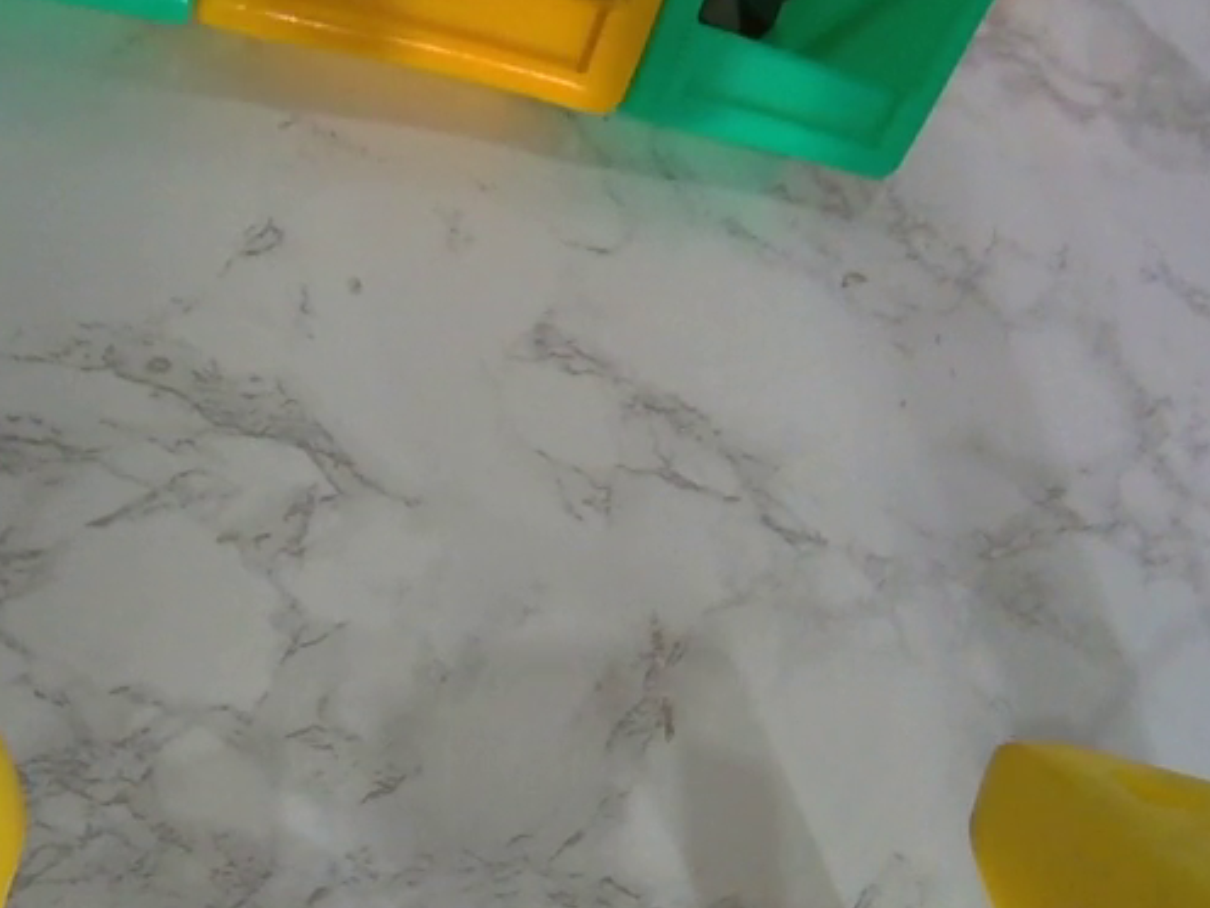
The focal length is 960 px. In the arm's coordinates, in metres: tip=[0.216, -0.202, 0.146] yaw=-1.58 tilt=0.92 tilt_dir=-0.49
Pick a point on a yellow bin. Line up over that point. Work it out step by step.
Yellow bin: pixel (546, 10)
Going straight down, the gripper lands at: (182, 759)
Offset right in the image ≈ 0.066 m
Offset up in the image ≈ 0.191 m
Image right, in the arm's axes = (cos(yaw), sin(yaw)) = (cos(-1.58), sin(-1.58)) = (-0.009, -1.000)
Image up, in the arm's axes = (-sin(yaw), cos(yaw)) = (1.000, -0.009)
Move = offset right × image right + offset up × image up = 0.066 × (-0.009, -1.000) + 0.191 × (1.000, -0.009) = (0.190, -0.068) m
Goal = tip + move = (0.216, -0.202) + (0.190, -0.068) = (0.406, -0.270) m
Length of the move = √(0.190² + (-0.068)²) = 0.202 m
Lined up to begin with (within 0.02 m)? 0.202 ≥ 0.02, so no
